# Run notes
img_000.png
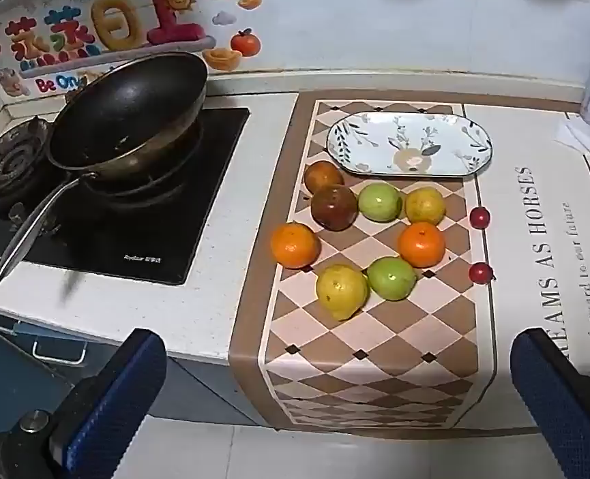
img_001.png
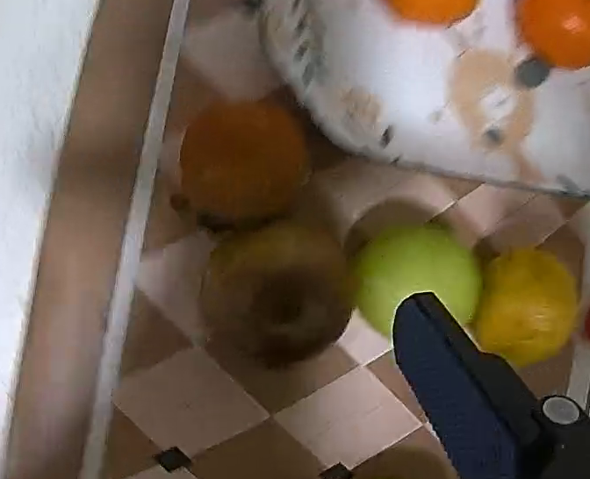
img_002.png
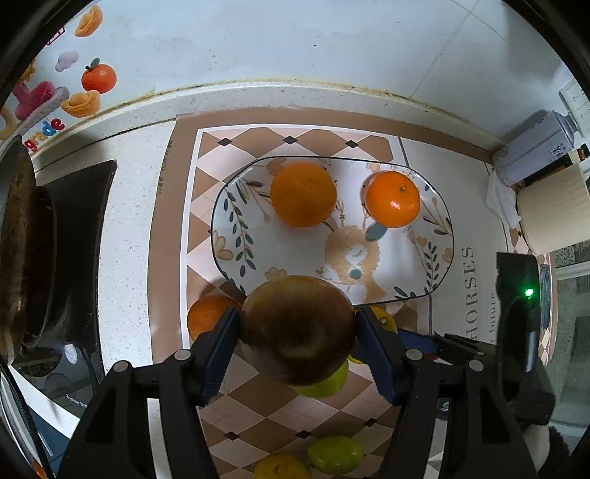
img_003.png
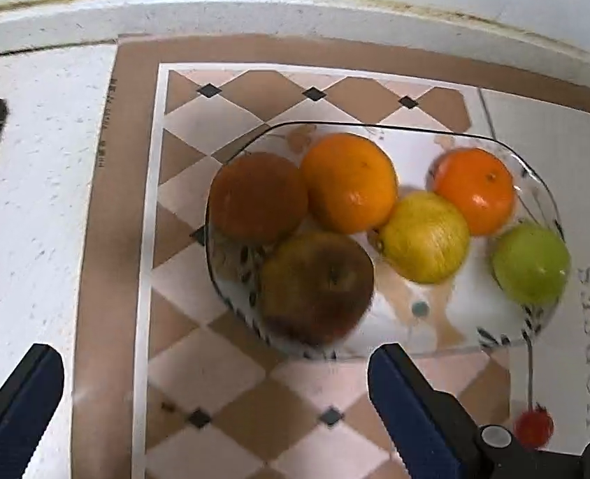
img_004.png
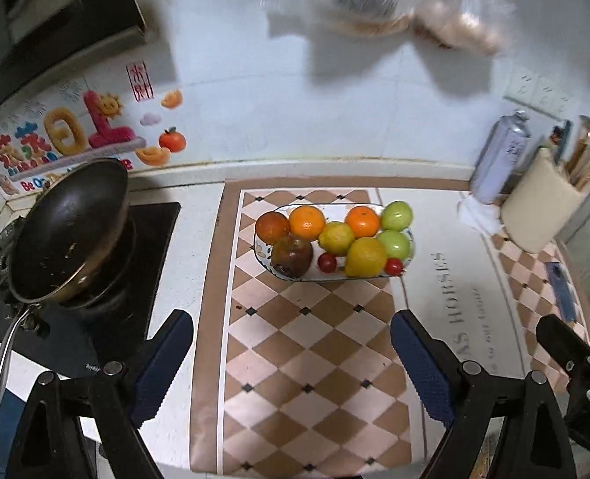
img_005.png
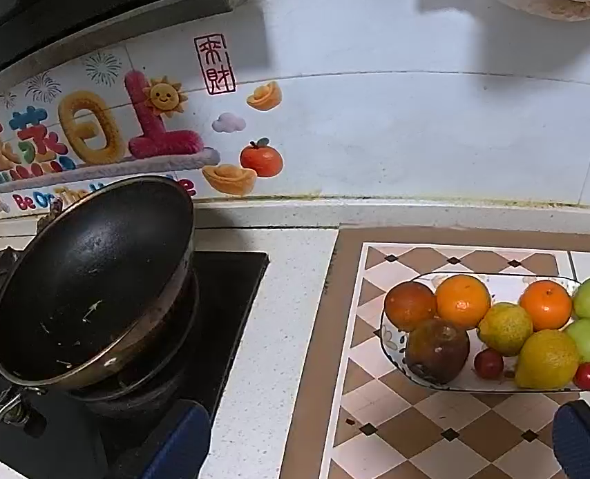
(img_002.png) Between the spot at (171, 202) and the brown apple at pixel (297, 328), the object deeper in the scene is the spot at (171, 202).
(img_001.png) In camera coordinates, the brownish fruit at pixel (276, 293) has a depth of 0.209 metres.
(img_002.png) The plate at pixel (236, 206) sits 0.224 metres from the camera.
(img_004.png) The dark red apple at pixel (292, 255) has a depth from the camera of 0.389 metres.
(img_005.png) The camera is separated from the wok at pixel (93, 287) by 0.546 metres.
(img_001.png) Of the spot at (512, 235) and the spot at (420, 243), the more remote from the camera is the spot at (512, 235).
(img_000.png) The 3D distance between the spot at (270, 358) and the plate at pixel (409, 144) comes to 0.419 metres.
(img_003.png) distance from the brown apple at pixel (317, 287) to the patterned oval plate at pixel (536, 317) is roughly 0.184 metres
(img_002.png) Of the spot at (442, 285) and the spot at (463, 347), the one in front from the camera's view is the spot at (463, 347).
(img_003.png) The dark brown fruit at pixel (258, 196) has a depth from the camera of 0.230 metres.
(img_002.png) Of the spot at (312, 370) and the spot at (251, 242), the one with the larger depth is the spot at (251, 242).
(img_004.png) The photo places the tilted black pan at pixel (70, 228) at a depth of 0.413 metres.
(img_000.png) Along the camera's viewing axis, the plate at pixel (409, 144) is 0.679 metres out.
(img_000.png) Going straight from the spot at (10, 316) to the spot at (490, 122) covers 0.952 metres.
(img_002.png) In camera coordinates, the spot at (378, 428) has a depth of 0.206 metres.
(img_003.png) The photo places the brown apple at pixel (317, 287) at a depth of 0.216 metres.
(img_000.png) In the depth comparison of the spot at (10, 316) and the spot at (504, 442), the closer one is the spot at (10, 316).
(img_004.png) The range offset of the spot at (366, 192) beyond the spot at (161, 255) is 0.095 metres.
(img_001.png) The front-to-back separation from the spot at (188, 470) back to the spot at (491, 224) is 0.046 metres.
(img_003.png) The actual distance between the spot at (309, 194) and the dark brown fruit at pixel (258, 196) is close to 0.039 metres.
